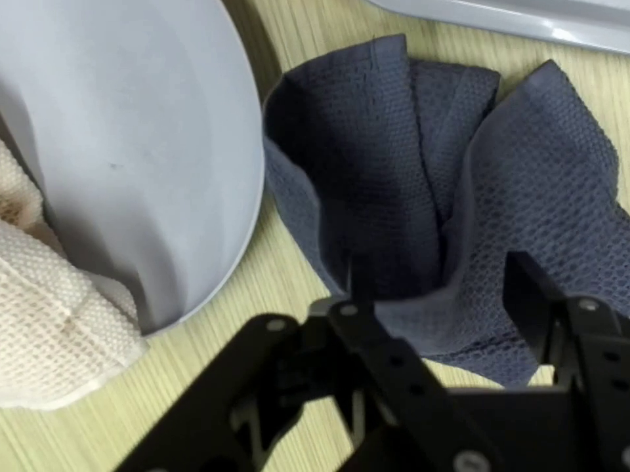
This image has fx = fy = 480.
<question>depth from camera for pixel column 120, row 25
(in inches) Leave out the unit.</question>
<answer>10.0</answer>
<question>depth from camera for pixel column 547, row 446
(in inches) Leave out the unit.</question>
<answer>3.1</answer>
<question>depth from camera for pixel column 52, row 424
(in inches) Leave out the unit.</question>
<answer>14.4</answer>
<question>depth from camera for pixel column 35, row 329
(in inches) Leave out the unit.</question>
<answer>9.9</answer>
<question>depth from camera for pixel column 488, row 347
(in inches) Leave out the unit.</question>
<answer>9.5</answer>
<question>depth from camera for pixel column 145, row 59
(in inches) Leave out the unit.</question>
<answer>10.1</answer>
<question>i need the depth for pixel column 105, row 141
(in inches) Leave out the unit.</question>
<answer>10.9</answer>
<question>Pixel column 35, row 329 to pixel column 547, row 446, how far in inches? Leave out the unit.</question>
<answer>9.8</answer>
